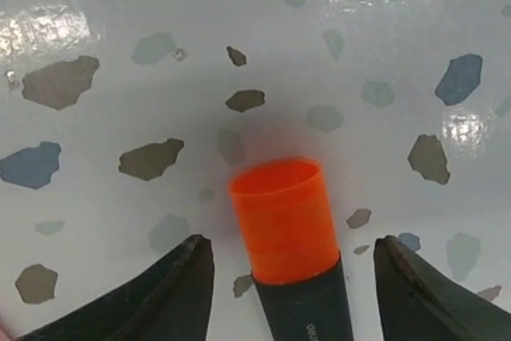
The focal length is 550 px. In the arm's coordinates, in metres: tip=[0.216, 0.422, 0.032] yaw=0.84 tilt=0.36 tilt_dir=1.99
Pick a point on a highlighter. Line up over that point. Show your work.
Highlighter: at (280, 198)
Spot straight below the gripper: (288, 234)
Offset right in the picture ~ -0.002 m
Offset up in the picture ~ 0.011 m
Picture right, in the arm's axes = (cos(yaw), sin(yaw)) = (cos(0.84), sin(0.84)) = (0.667, 0.745)
Picture up, in the arm's axes = (-sin(yaw), cos(yaw)) = (-0.745, 0.667)
Move = offset right * picture right + offset up * picture up = -0.002 * (0.667, 0.745) + 0.011 * (-0.745, 0.667) = (-0.010, 0.006) m
New position = tip + move = (0.216, 0.422) + (-0.010, 0.006) = (0.206, 0.428) m
Length of the move = sqrt((-0.010)**2 + 0.006**2) = 0.012 m
Lined up before moving (within 0.02 m)? 0.012 < 0.02, so yes
